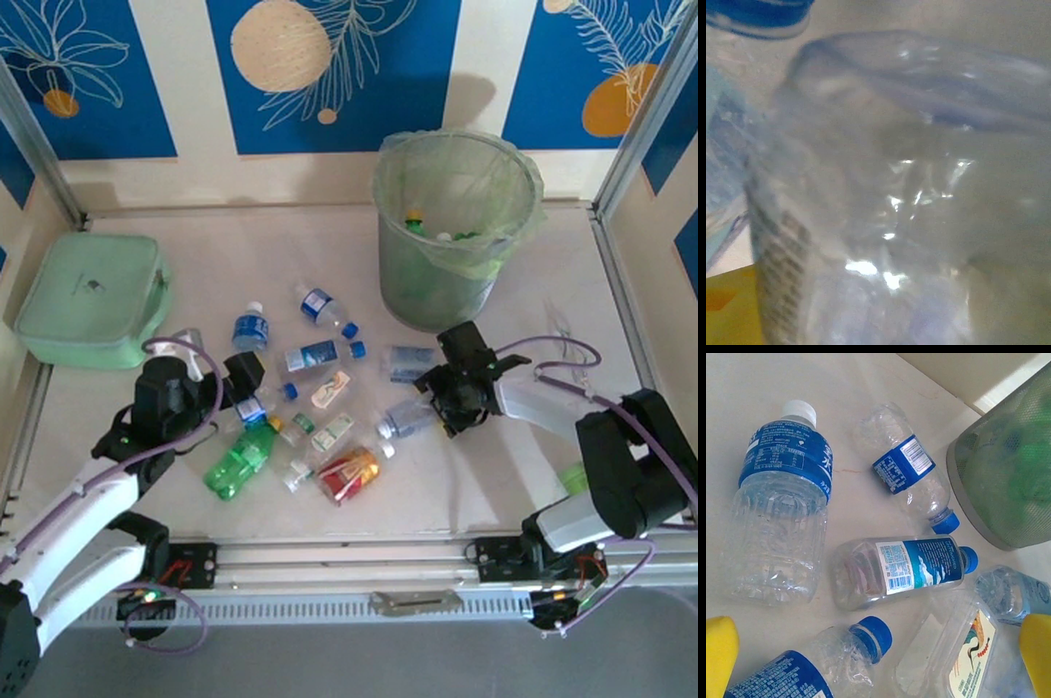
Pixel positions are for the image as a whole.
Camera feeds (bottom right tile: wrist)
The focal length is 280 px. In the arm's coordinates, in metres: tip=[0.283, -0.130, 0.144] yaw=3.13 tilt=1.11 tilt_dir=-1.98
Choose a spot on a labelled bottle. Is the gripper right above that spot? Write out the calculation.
Labelled bottle: pixel (901, 569)
Spot straight below the gripper: (770, 655)
Offset right in the image: about 0.083 m
Offset up in the image: about 0.065 m
Image right, in the arm's axes = (cos(yaw), sin(yaw)) = (cos(3.13), sin(3.13)) = (-1.000, 0.012)
Image up, in the arm's axes = (-sin(yaw), cos(yaw)) = (-0.012, -1.000)
Move = offset right * image right + offset up * image up = 0.083 * (-1.000, 0.012) + 0.065 * (-0.012, -1.000) = (-0.084, -0.064) m
Goal = tip + move = (0.283, -0.130) + (-0.084, -0.064) = (0.199, -0.194) m
Distance to move = sqrt((-0.084)^2 + (-0.064)^2) = 0.106 m
Lined up (within 0.02 m)? 0.106 >= 0.02, so no
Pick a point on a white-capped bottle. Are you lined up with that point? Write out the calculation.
White-capped bottle: pixel (783, 507)
Spot straight below the gripper: (770, 655)
Offset right in the image: about -0.018 m (as if seen from straight overhead; perspective puts the point's pixel right of the landing spot)
Offset up in the image: about 0.078 m
Image right, in the arm's axes = (cos(yaw), sin(yaw)) = (cos(3.13), sin(3.13)) = (-1.000, 0.012)
Image up, in the arm's axes = (-sin(yaw), cos(yaw)) = (-0.012, -1.000)
Move = offset right * image right + offset up * image up = -0.018 * (-1.000, 0.012) + 0.078 * (-0.012, -1.000) = (0.017, -0.078) m
Goal = tip + move = (0.283, -0.130) + (0.017, -0.078) = (0.300, -0.208) m
Distance to move = sqrt(0.017^2 + (-0.078)^2) = 0.080 m
Lined up (within 0.02 m)? 0.080 >= 0.02, so no
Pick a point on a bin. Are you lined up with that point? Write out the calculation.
Bin: pixel (1031, 461)
Spot straight below the gripper: (770, 655)
Offset right in the image: about 0.240 m
Offset up in the image: about 0.215 m
Image right, in the arm's axes = (cos(yaw), sin(yaw)) = (cos(3.13), sin(3.13)) = (-1.000, 0.012)
Image up, in the arm's axes = (-sin(yaw), cos(yaw)) = (-0.012, -1.000)
Move = offset right * image right + offset up * image up = 0.240 * (-1.000, 0.012) + 0.215 * (-0.012, -1.000) = (-0.243, -0.212) m
Goal = tip + move = (0.283, -0.130) + (-0.243, -0.212) = (0.040, -0.342) m
Distance to move = sqrt((-0.243)^2 + (-0.212)^2) = 0.322 m
Lined up (within 0.02 m)? 0.322 >= 0.02, so no
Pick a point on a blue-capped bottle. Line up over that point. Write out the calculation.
Blue-capped bottle: pixel (822, 662)
Spot straight below the gripper: (770, 655)
Offset right in the image: about 0.022 m
Offset up in the image: about -0.005 m
Image right, in the arm's axes = (cos(yaw), sin(yaw)) = (cos(3.13), sin(3.13)) = (-1.000, 0.012)
Image up, in the arm's axes = (-sin(yaw), cos(yaw)) = (-0.012, -1.000)
Move = offset right * image right + offset up * image up = 0.022 * (-1.000, 0.012) + (-0.005) * (-0.012, -1.000) = (-0.022, 0.005) m
Goal = tip + move = (0.283, -0.130) + (-0.022, 0.005) = (0.261, -0.125) m
Distance to move = sqrt((-0.022)^2 + 0.005^2) = 0.023 m
Lined up already (within 0.02 m)? 0.023 >= 0.02, so no
